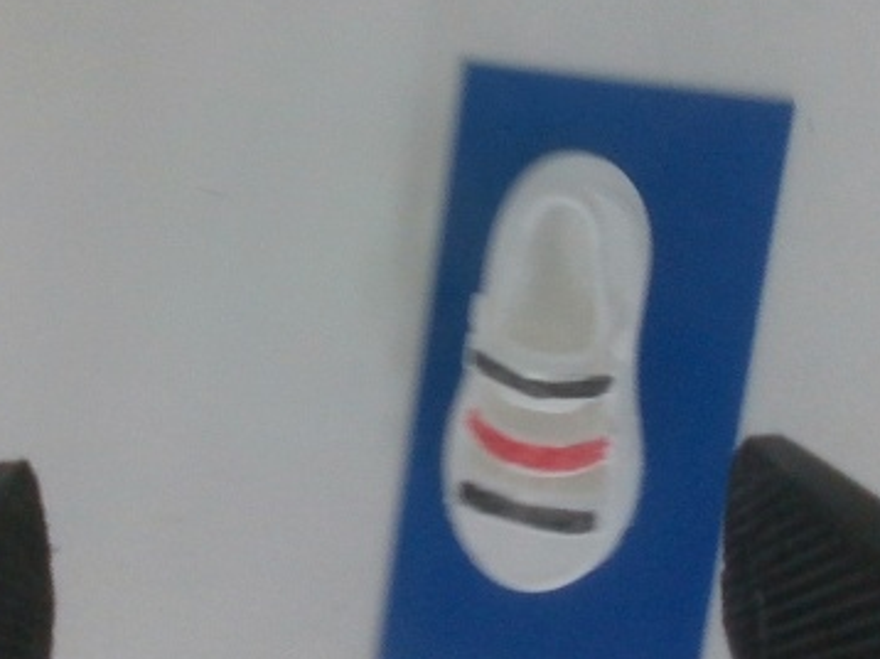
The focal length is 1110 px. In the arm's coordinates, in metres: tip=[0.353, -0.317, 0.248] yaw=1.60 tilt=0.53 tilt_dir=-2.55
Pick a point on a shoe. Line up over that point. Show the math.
Shoe: pixel (549, 379)
Where the gripper would land: (606, 391)
Offset right in the image ≈ -0.015 m
Offset up in the image ≈ 0.004 m
Image right, in the arm's axes = (cos(yaw), sin(yaw)) = (cos(1.60), sin(1.60)) = (-0.029, 1.000)
Image up, in the arm's axes = (-sin(yaw), cos(yaw)) = (-1.000, -0.029)
Move = offset right × image right + offset up × image up = -0.015 × (-0.029, 1.000) + 0.004 × (-1.000, -0.029) = (-0.004, -0.015) m
Target = tip + move = (0.353, -0.317) + (-0.004, -0.015) = (0.349, -0.332) m
Length of the move = √((-0.004)² + (-0.015)²) = 0.016 m
Lined up already (within 0.02 m)? 0.016 < 0.02, so yes
